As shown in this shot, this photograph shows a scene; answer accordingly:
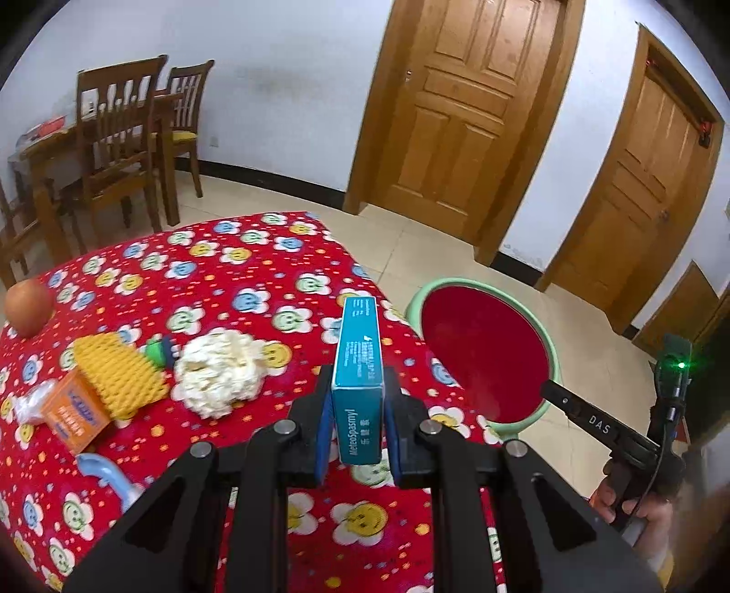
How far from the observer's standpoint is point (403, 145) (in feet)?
5.073

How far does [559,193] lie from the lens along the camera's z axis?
3.880ft

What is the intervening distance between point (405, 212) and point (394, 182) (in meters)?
0.218

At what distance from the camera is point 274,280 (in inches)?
12.03

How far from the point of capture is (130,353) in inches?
6.67

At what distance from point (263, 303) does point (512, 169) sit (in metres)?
1.650

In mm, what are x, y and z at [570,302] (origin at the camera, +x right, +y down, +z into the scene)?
(1462, 1, 1582)

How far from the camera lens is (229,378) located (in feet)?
0.559

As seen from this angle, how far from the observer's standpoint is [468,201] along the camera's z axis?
1.630 m

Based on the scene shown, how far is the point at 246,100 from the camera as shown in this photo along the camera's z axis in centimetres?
138.7

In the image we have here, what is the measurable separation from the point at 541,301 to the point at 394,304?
3.316 feet

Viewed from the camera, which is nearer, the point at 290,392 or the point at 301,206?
the point at 290,392

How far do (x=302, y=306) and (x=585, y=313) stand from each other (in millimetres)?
2079

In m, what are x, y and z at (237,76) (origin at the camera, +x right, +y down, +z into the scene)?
(-0.827, -1.503, 1.276)

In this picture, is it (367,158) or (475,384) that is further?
(367,158)

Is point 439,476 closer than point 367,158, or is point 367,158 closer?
point 439,476

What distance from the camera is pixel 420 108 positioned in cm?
136.6

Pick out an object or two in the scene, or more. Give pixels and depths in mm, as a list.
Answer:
- teal box (358, 379): 96 mm
- red smiley-print cloth (256, 274): 307 mm
